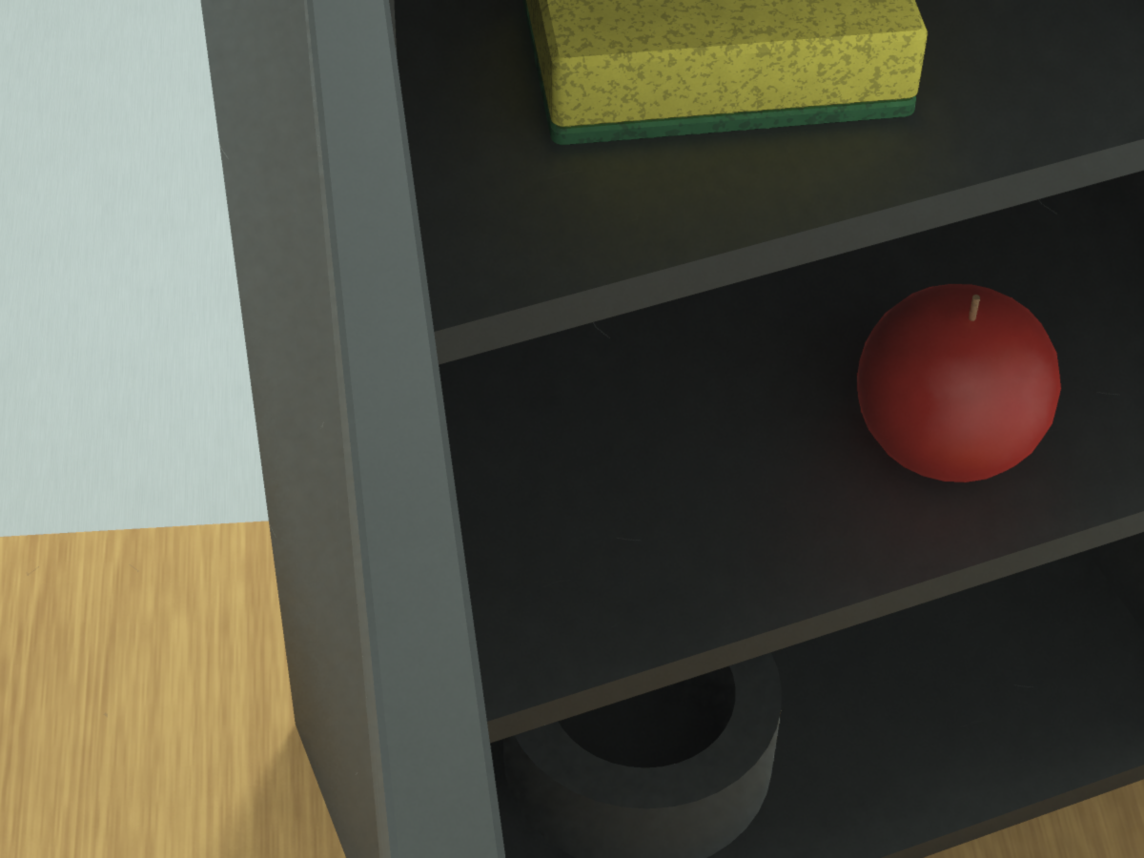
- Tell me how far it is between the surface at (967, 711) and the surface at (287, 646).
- The distance is about 11.5 inches.
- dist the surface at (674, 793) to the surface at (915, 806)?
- Roughly 4.6 inches.
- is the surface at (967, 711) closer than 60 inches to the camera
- yes
